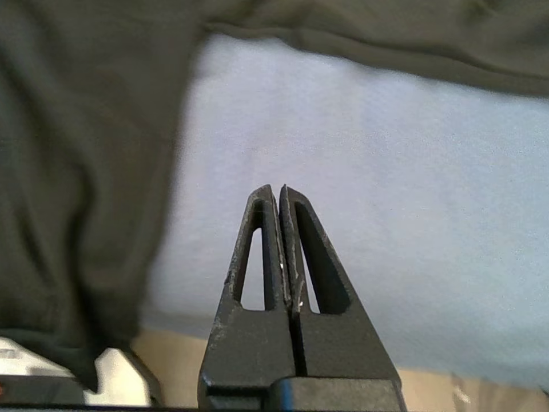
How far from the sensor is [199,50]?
0.326 m

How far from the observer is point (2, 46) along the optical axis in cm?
28.5

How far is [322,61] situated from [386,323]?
0.225m

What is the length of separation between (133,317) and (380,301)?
0.173 m

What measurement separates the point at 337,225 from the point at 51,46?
0.277 meters

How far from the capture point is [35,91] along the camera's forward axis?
10.94 inches

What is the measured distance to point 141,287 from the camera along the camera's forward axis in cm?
25.6

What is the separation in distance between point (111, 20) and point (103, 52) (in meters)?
0.034

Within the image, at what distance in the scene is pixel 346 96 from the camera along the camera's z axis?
32.5cm

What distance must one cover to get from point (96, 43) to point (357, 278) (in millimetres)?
286

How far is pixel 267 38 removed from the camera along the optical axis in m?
0.339

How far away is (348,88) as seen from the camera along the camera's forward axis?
0.327 m

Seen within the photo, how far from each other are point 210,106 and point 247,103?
3.2 centimetres

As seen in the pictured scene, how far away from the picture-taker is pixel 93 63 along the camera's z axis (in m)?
0.297

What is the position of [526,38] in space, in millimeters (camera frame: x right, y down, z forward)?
(251, -167, 387)

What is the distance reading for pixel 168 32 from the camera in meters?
0.323

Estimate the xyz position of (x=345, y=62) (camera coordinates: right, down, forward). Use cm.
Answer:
(6.3, -12.9, 33.5)

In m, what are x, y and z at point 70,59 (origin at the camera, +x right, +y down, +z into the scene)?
(-0.171, -0.123, 0.293)
